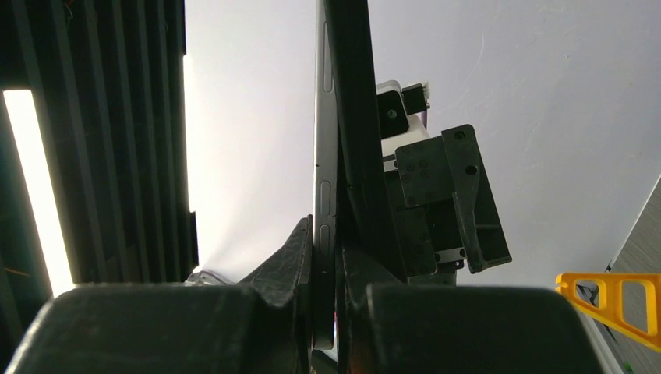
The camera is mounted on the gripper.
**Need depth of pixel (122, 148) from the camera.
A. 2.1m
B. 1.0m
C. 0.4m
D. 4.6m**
A

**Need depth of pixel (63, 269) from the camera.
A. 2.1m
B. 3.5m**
A

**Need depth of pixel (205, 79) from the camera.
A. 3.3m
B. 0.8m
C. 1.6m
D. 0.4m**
B

